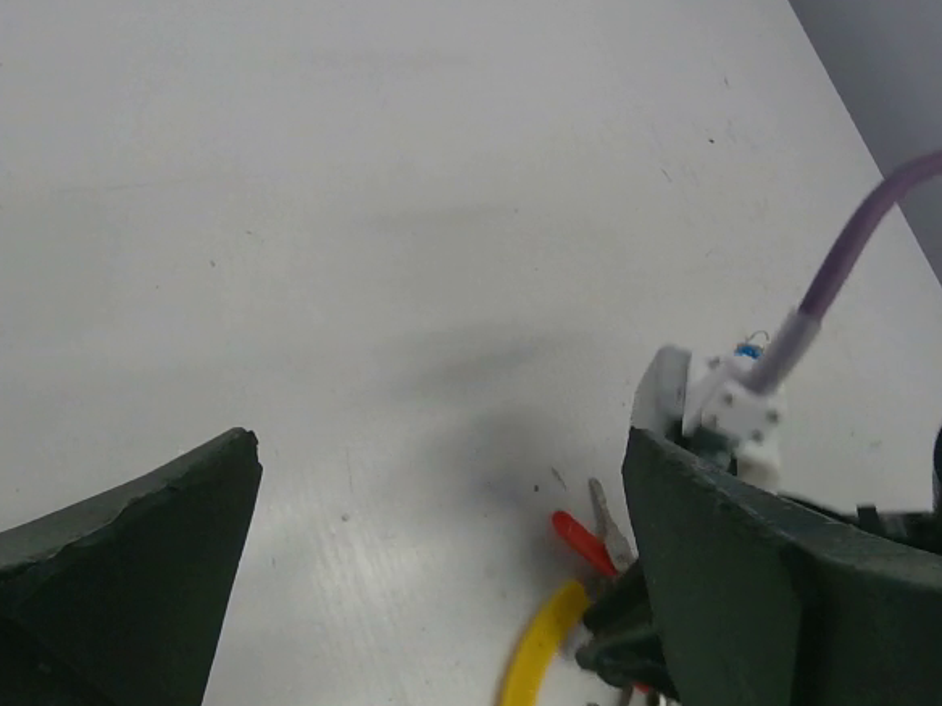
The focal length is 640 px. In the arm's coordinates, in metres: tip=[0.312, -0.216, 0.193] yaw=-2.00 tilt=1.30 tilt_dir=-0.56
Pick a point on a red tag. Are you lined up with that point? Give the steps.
Red tag: pixel (583, 542)
Where the gripper would land if it went straight down: (295, 529)
Error right in the image ≈ 0.154 m
Error up in the image ≈ 0.001 m
Image right, in the arm's axes = (cos(yaw), sin(yaw)) = (cos(-2.00), sin(-2.00)) = (-0.416, -0.909)
Image up, in the arm's axes = (-sin(yaw), cos(yaw)) = (0.909, -0.416)
Move = error right * image right + error up * image up = 0.154 * (-0.416, -0.909) + 0.001 * (0.909, -0.416) = (-0.063, -0.140) m
Goal = tip + move = (0.312, -0.216) + (-0.063, -0.140) = (0.249, -0.356) m
Distance to move = sqrt((-0.063)^2 + (-0.140)^2) = 0.154 m
Lined up (within 0.02 m)? 0.154 >= 0.02, so no
